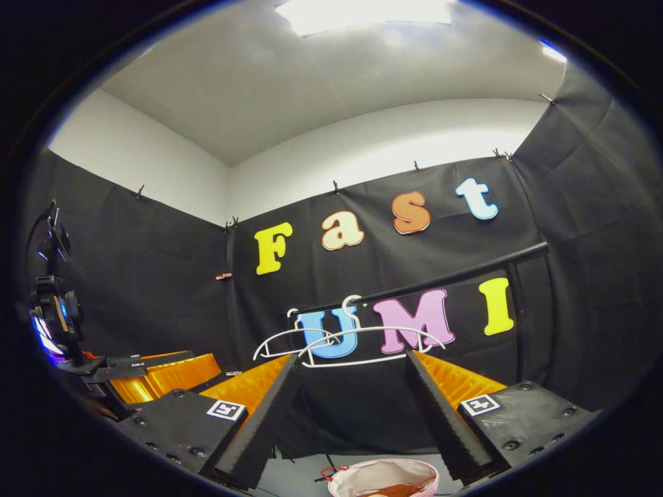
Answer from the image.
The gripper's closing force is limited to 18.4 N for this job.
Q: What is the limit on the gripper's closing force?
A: 18.4 N
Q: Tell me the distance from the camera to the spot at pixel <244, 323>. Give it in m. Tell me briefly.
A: About 1.196 m.
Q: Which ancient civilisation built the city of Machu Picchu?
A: The Inca
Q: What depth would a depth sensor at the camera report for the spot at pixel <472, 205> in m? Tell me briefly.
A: I'd estimate 0.999 m.
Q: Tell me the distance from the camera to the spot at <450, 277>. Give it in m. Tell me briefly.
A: Its depth is about 0.300 m.
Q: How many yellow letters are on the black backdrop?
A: Two
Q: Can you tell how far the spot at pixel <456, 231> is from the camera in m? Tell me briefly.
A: 0.993 m from the camera.
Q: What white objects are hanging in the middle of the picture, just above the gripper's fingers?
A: Clothes hangers
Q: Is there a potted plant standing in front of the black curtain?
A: No
